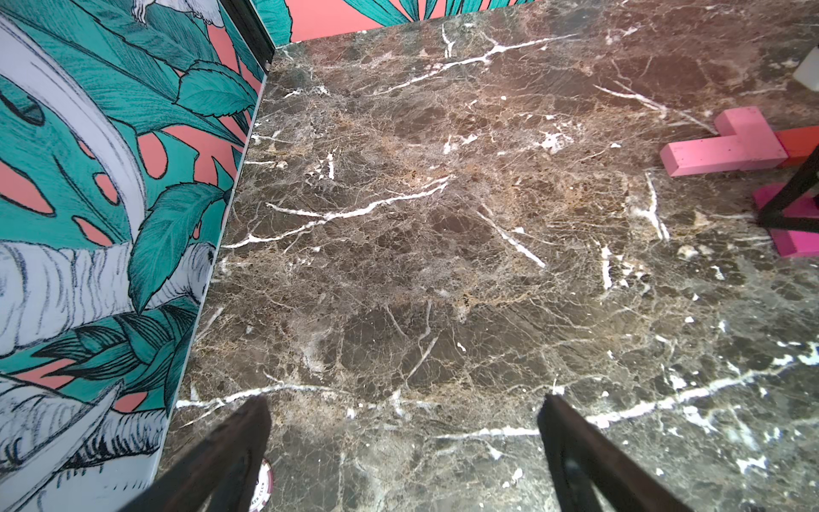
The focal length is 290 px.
Which way and how far, horizontally and vertically, to line the fingers up with the pink blocks seen at (726, 148) (cm)? Leave out the unit. Positive means right and down.
Answer: (+31.1, -4.4)
By how much should the gripper move forward to bring its tips level with the pink blocks seen at (726, 148) (cm)? Leave out the unit.
Answer: 22.2
